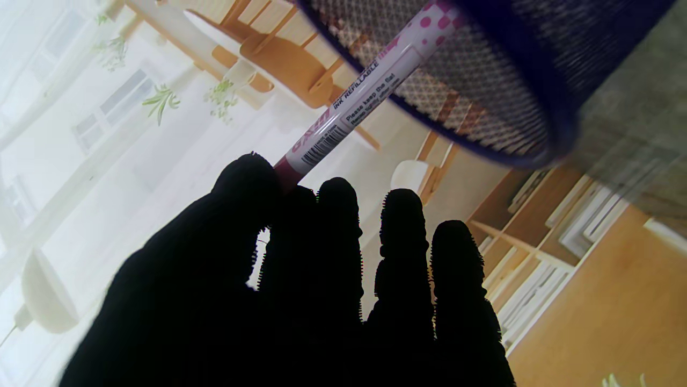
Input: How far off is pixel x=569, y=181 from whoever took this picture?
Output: 30.9 cm
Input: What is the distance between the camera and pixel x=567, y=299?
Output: 29.1 cm
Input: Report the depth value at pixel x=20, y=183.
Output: 46.8 cm
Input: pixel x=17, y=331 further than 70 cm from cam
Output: no
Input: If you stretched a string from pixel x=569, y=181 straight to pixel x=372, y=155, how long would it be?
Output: 21.2 cm
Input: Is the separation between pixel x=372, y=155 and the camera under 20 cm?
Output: no
